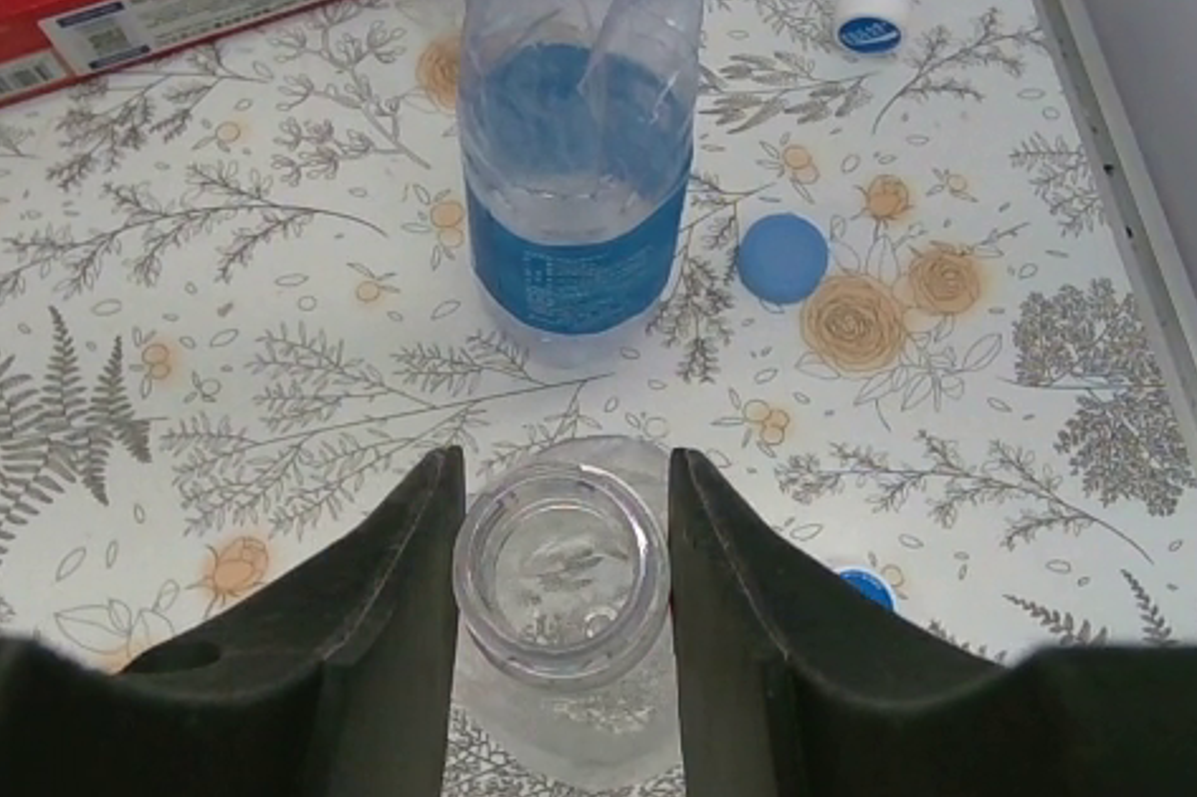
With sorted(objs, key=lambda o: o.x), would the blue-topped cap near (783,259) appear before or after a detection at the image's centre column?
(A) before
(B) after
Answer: (B) after
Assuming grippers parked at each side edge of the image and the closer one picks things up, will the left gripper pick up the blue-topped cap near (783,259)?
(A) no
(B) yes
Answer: (A) no
